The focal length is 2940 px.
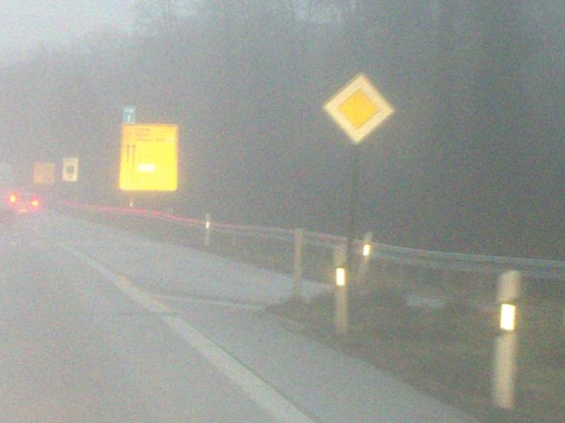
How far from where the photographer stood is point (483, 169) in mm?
33305

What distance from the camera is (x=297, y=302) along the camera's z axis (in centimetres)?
3325

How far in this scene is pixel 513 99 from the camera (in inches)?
1304

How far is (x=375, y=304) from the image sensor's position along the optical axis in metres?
33.3

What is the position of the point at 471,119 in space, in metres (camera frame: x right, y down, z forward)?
(2.12, -1.02, 33.19)

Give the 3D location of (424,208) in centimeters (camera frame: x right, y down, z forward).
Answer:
(160, -3, 3323)

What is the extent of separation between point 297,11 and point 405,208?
99.4 inches

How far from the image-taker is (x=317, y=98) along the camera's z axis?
33.3m

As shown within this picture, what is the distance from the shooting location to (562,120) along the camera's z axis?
33124 mm

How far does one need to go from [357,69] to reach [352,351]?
3158 millimetres

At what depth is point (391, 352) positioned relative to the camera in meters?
33.2

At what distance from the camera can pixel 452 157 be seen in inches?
1309

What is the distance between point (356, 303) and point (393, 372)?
874 millimetres

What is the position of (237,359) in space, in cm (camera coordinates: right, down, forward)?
(-51, 166, 3335)

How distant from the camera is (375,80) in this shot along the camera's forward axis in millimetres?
33245

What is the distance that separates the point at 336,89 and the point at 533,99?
86.7 inches
